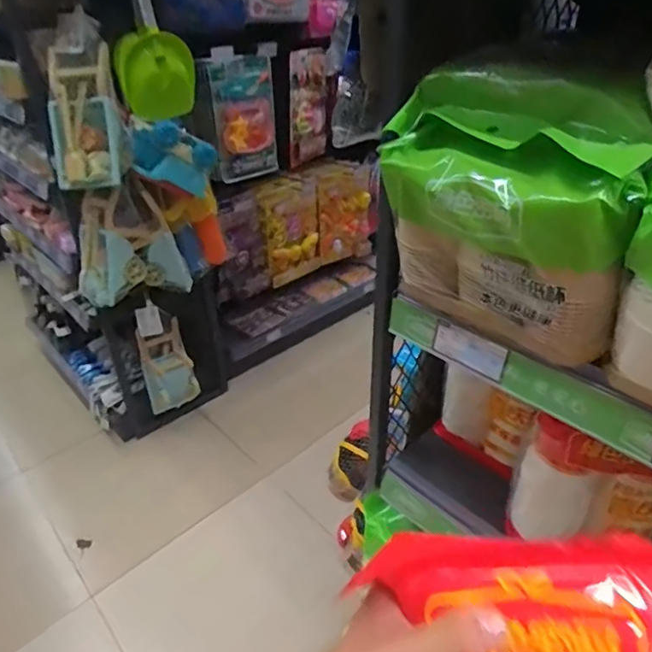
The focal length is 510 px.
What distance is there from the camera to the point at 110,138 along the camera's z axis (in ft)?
3.922

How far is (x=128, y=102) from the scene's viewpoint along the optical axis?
122.2 centimetres

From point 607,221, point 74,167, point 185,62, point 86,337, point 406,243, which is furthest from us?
point 86,337

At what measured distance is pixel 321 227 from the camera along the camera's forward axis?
216.9cm

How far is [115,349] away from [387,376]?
1.322m

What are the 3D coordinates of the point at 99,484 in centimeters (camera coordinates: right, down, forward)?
(-71.6, 50.2, 160.8)

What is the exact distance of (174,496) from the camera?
5.437ft

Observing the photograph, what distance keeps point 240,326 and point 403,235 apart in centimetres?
169.5

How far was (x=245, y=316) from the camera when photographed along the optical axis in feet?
7.108

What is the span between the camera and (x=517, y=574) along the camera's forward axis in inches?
9.80

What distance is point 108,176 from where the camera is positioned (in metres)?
1.200

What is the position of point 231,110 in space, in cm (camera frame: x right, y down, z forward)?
(-32.3, -73.4, 171.7)

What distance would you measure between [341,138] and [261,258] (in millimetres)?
1544

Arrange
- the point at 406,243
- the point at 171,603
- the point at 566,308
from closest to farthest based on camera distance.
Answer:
the point at 566,308 → the point at 406,243 → the point at 171,603

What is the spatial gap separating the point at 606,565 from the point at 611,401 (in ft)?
0.633

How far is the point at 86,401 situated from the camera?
1786 millimetres

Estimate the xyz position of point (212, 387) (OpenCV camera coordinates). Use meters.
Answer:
(-0.435, 0.235, 1.942)

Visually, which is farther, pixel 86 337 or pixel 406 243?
pixel 86 337

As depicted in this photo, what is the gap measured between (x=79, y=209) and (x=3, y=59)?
14.31 inches

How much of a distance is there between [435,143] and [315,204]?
1671 millimetres

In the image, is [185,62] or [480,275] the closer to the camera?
[480,275]

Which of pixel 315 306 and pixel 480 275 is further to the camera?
pixel 315 306

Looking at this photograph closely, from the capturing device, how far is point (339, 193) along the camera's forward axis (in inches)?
82.38
